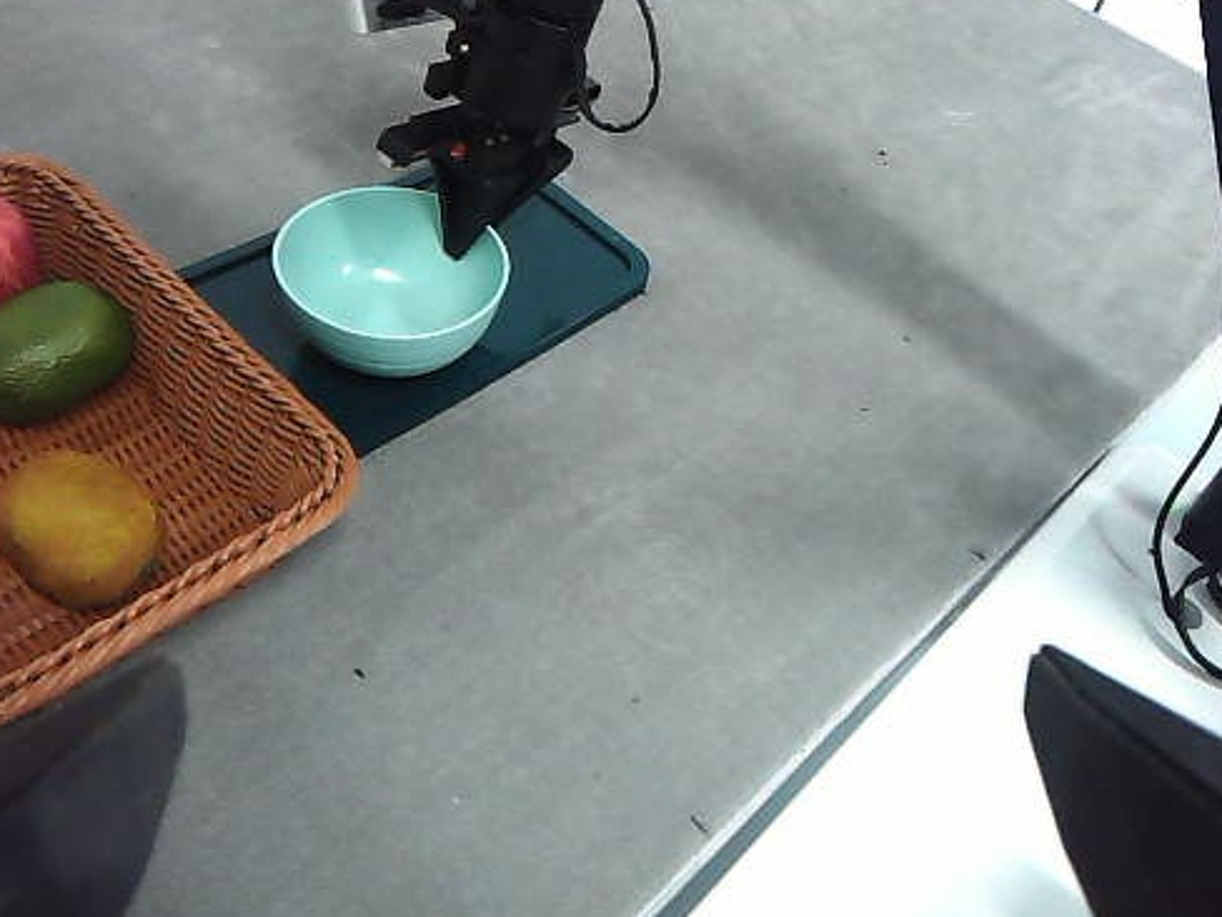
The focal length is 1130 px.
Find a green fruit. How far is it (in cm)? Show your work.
Position in the image: (43, 344)
Opposite edges: (7, 303), (71, 409)
Size in the image = √((71 − 7)² + (409 − 303)²) = 124 px
Physical size ≈ 5.5 cm
Distance = focal length × physical size ÷ size in the image = 1130 × 5.5 ÷ 124 = 50.1 cm
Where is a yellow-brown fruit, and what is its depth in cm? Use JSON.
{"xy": [78, 522], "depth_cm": 46.2}
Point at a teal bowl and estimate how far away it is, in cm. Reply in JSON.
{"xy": [386, 269], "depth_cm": 64.4}
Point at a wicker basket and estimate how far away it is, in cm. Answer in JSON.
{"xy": [219, 437], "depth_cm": 53.7}
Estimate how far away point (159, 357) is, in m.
0.556
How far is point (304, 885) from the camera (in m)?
0.434
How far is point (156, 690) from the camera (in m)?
0.117
